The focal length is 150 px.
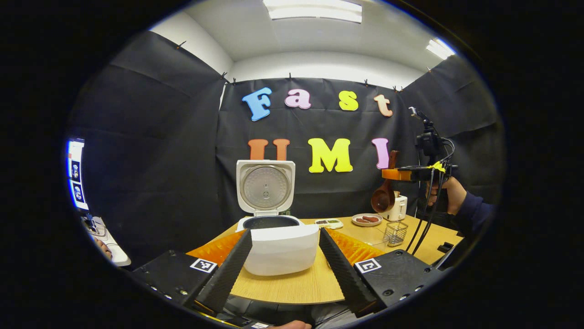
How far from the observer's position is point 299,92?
1070 millimetres

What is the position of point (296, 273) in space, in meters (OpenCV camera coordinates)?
(0.016, 0.353, 0.313)

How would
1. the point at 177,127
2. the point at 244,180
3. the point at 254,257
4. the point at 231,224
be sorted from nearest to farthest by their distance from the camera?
1. the point at 254,257
2. the point at 244,180
3. the point at 177,127
4. the point at 231,224

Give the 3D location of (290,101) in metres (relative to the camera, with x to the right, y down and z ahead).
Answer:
(-0.006, -0.595, 1.062)

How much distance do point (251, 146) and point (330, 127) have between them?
615 mm

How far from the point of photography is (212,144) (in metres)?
0.934

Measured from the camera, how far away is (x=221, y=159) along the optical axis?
984 millimetres

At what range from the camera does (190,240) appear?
65.0 cm

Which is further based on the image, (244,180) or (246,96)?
(246,96)

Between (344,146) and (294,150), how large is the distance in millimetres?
375

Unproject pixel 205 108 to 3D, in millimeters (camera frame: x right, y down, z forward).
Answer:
(-614, -476, 842)

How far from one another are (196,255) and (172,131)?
868 mm

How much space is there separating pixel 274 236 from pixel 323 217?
75.5cm

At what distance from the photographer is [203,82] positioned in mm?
747

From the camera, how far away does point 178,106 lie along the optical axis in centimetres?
60.9

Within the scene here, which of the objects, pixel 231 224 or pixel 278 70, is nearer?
pixel 231 224

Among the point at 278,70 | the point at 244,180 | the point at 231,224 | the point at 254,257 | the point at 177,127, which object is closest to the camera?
the point at 254,257

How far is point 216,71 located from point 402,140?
1699 millimetres

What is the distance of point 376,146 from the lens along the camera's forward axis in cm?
98.9

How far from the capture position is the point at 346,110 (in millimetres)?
1043

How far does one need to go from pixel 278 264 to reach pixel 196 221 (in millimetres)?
748

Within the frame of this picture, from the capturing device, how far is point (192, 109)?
72.9 centimetres

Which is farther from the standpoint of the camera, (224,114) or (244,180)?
(224,114)
